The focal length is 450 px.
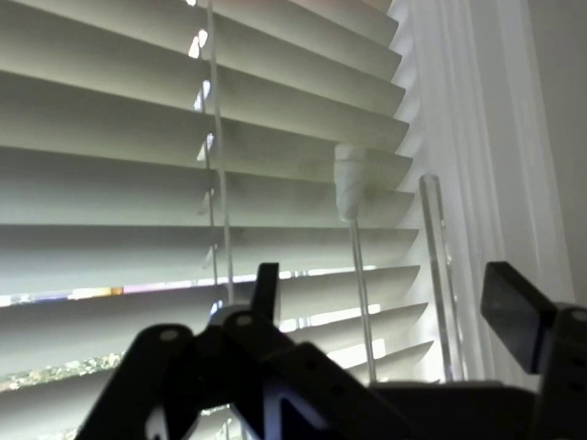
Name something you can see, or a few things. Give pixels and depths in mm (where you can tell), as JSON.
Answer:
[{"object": "white tassel", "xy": [350, 184]}, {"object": "clear rod", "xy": [439, 263]}, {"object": "thin cord", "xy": [362, 287]}, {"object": "blinds", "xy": [61, 189], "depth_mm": 127}]

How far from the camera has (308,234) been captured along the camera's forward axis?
188 mm

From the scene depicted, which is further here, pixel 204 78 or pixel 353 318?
pixel 353 318

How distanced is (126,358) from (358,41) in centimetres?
19.8

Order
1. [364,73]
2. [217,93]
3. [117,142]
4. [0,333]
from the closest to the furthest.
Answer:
[0,333], [117,142], [217,93], [364,73]

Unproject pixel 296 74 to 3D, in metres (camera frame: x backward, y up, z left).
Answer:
(-0.203, 0.066, -0.002)

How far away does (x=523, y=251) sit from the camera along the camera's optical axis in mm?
250

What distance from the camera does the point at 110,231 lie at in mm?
135

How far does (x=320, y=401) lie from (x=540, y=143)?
0.843ft

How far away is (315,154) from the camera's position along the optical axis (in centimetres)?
19.6

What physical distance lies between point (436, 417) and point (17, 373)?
4.24 inches

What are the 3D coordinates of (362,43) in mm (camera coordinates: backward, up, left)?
(-239, 94, -37)

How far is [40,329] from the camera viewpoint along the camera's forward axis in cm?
12.2

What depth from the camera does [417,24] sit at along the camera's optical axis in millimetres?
252

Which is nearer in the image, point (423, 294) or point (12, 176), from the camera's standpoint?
point (12, 176)

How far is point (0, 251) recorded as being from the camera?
0.384 ft

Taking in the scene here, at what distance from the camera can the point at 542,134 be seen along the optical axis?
0.281 metres
